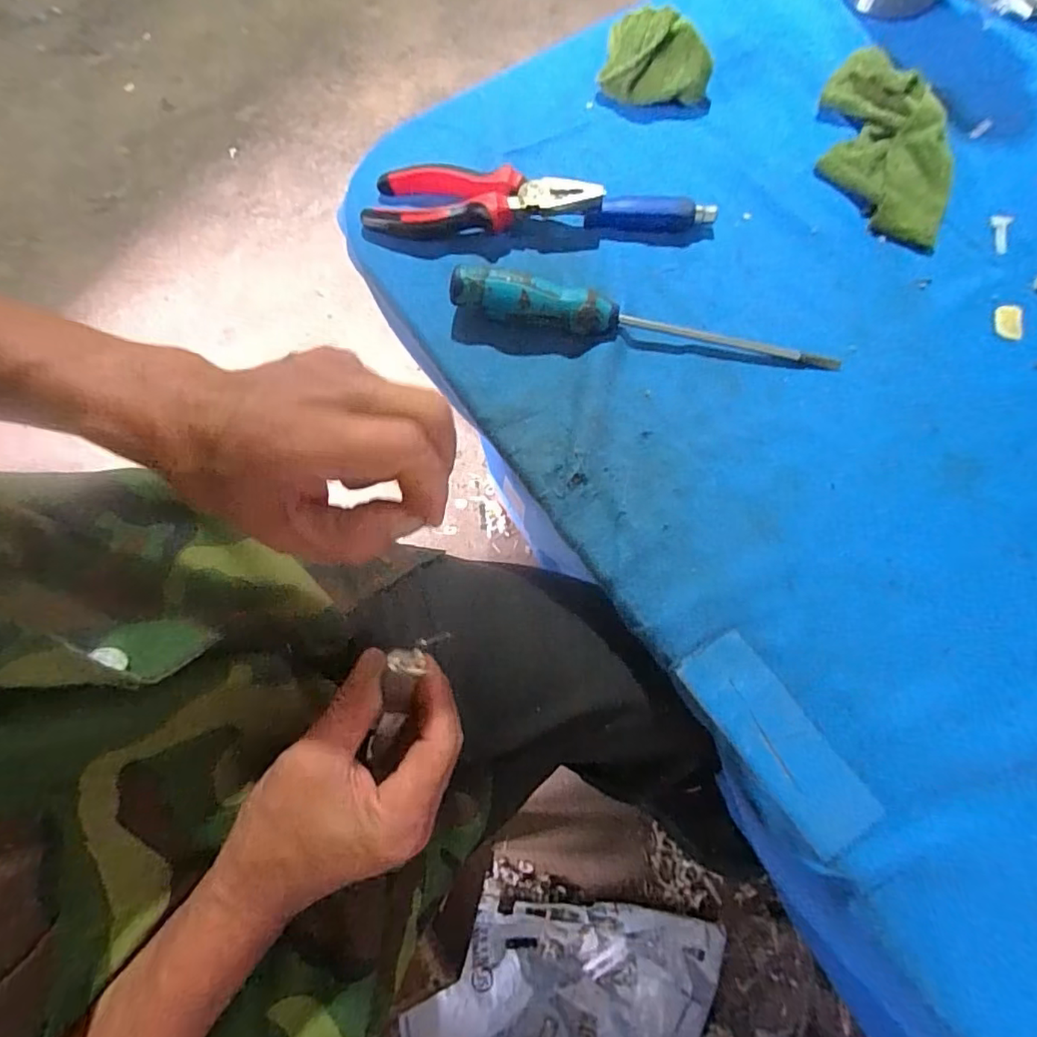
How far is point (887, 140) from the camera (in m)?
0.395
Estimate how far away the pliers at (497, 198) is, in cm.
39.7
